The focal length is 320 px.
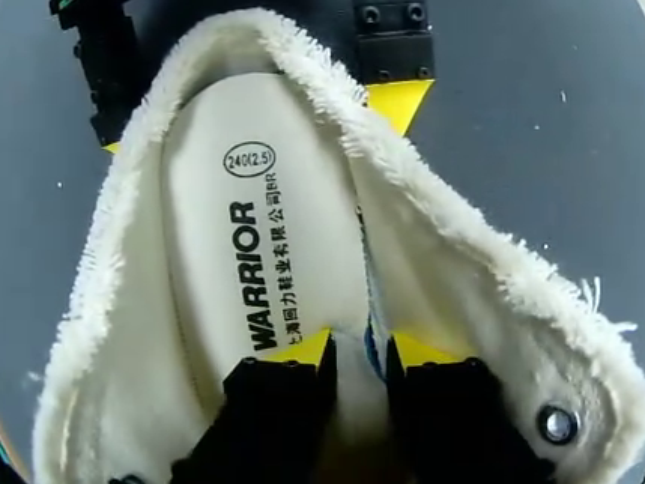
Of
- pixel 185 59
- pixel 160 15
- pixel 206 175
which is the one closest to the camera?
pixel 185 59

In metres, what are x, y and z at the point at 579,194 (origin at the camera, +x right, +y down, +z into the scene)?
(0.121, -0.021, 0.114)

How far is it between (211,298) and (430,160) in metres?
0.10

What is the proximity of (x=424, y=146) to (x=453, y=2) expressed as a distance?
0.08 metres

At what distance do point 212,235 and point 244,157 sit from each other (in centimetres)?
2.8

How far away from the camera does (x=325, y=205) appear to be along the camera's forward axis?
0.10 meters

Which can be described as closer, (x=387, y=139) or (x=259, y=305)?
(x=387, y=139)

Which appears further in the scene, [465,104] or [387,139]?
[465,104]

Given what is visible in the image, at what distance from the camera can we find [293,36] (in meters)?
0.07

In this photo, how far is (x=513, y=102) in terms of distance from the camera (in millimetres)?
113

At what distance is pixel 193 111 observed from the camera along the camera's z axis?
9.8 centimetres

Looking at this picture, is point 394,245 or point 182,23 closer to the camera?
point 394,245

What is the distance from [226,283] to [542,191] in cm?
13.4

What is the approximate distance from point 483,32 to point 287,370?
6.29 inches

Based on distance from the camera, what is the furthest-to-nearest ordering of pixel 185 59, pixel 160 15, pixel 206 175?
pixel 160 15
pixel 206 175
pixel 185 59

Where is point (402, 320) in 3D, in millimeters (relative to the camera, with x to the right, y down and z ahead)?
(25, 26, 97)

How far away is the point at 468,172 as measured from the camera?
11.7 centimetres

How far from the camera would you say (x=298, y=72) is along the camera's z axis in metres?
0.09

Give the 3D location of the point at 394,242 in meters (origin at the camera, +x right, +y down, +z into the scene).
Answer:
(0.021, 0.000, 0.091)

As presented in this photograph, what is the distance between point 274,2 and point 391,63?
88 mm

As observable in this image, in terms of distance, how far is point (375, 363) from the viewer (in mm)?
104

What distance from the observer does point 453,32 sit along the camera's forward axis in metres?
0.11

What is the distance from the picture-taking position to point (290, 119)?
3.89 inches
